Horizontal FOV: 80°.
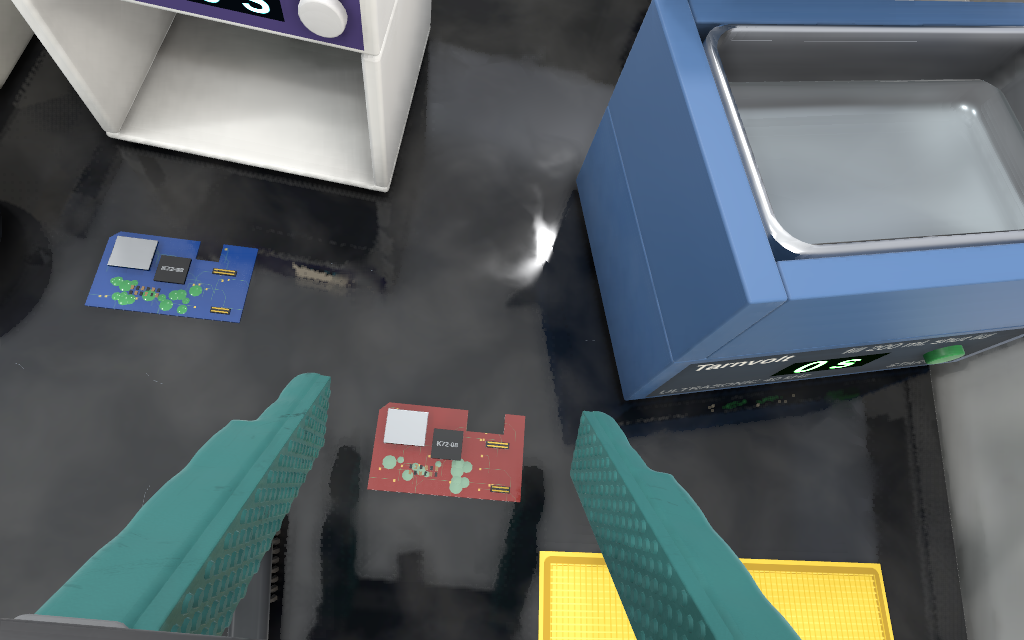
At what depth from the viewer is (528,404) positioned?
0.876 ft

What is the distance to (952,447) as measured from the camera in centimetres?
30.8

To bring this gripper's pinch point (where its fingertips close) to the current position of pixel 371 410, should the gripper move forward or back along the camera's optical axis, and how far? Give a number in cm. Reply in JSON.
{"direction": "forward", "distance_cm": 5.2}

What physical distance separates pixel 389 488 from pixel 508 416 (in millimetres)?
57

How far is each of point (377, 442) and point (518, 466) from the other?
0.059 m

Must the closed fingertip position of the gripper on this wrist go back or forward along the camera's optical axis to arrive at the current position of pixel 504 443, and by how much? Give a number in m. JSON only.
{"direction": "forward", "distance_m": 0.053}

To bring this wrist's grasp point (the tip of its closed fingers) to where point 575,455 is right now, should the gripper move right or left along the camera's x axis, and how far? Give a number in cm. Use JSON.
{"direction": "right", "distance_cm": 4.1}

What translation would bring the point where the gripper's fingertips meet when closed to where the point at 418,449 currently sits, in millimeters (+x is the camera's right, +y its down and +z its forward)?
(-19, 18, 48)

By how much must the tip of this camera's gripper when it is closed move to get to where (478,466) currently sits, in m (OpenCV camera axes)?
(0.005, 0.025, 0.049)

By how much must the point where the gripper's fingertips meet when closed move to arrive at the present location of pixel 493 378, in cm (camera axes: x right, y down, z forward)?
(1.1, -1.0, 6.5)

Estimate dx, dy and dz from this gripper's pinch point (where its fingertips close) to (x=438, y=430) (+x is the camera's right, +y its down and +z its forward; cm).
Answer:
(-1.2, 1.0, 5.1)

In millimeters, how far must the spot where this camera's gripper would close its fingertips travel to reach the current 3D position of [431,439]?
54

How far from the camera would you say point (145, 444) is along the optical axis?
238 millimetres

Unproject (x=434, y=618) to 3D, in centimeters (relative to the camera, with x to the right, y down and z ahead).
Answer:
(-2.9, 11.3, 23.1)

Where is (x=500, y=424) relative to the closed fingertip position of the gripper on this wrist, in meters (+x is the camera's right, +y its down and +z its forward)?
(0.014, 0.009, 0.058)

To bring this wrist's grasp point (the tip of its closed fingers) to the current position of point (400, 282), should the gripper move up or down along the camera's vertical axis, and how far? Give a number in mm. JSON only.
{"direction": "up", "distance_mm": 53}

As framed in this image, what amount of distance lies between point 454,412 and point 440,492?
0.033m

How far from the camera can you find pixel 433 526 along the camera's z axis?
243 mm

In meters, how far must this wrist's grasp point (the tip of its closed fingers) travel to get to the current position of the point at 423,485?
0.056

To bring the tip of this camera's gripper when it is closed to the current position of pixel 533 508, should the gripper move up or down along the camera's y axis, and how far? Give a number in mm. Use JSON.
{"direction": "down", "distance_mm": 42}
